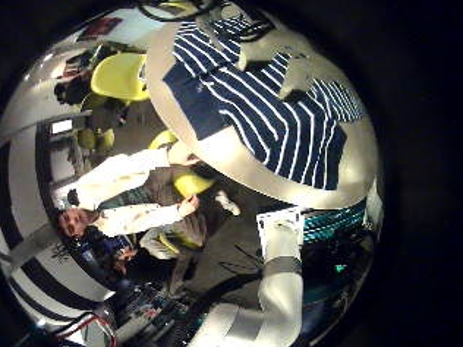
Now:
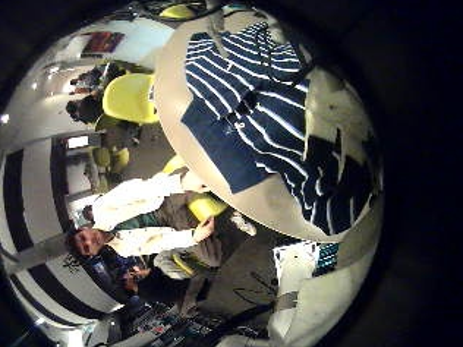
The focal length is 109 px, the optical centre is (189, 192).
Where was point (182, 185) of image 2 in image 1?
[168, 158]
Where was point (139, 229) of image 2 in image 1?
[125, 206]
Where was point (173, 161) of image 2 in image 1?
[159, 138]
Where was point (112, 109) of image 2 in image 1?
[99, 86]
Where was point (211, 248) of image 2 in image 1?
[196, 224]
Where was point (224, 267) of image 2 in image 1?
[209, 243]
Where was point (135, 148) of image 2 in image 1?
[120, 129]
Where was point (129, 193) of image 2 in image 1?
[113, 169]
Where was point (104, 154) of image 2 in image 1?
[89, 136]
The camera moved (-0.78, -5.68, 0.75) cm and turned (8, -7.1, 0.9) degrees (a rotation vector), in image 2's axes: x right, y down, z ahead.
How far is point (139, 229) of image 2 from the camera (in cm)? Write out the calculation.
In image 1: (125, 206)
Lens distortion: too large to triangulate
Depth ~ 64.9 cm
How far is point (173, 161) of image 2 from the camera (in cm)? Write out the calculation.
In image 1: (159, 138)
Lens distortion: small
Corrected for the turn = (159, 138) rotated by (-8, 7.1, -0.9) degrees = (174, 157)
Parallax in y = 157 - 161 = -4 px, too small to triangulate
Depth ~ 75.2 cm
